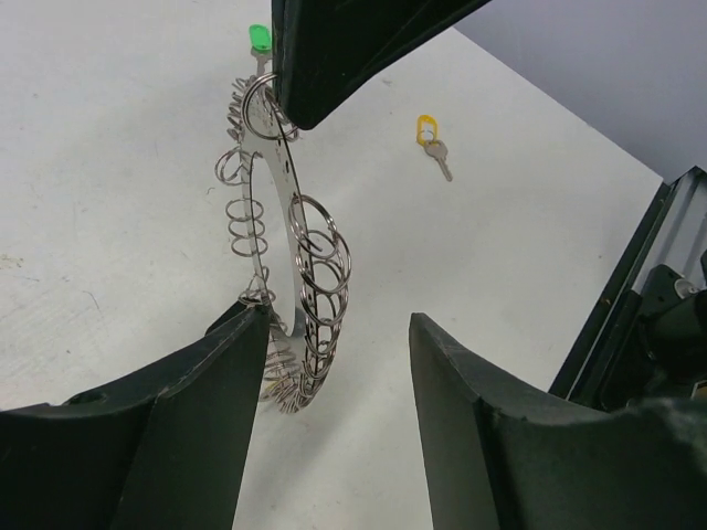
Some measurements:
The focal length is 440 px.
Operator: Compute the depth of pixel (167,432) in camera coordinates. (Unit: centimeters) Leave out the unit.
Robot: 7.3
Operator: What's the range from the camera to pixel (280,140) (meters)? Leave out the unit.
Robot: 0.148
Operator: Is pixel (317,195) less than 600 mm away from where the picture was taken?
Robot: Yes.
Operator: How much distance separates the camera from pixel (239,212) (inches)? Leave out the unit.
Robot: 14.2
